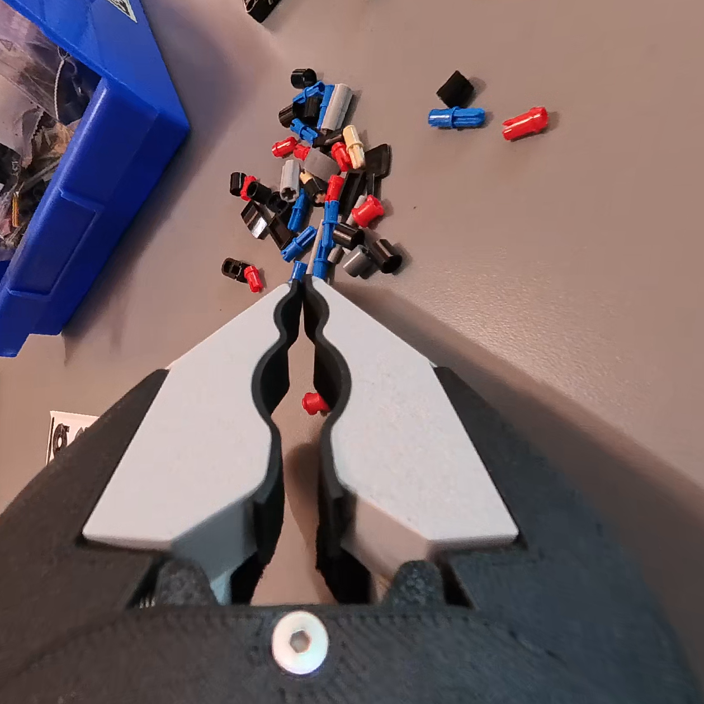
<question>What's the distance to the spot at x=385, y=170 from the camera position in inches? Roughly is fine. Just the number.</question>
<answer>6</answer>
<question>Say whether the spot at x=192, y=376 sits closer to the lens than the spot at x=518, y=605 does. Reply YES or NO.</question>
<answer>NO</answer>
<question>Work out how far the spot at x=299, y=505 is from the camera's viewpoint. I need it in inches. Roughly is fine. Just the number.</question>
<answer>6</answer>
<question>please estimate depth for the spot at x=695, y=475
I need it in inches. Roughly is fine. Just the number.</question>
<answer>4</answer>
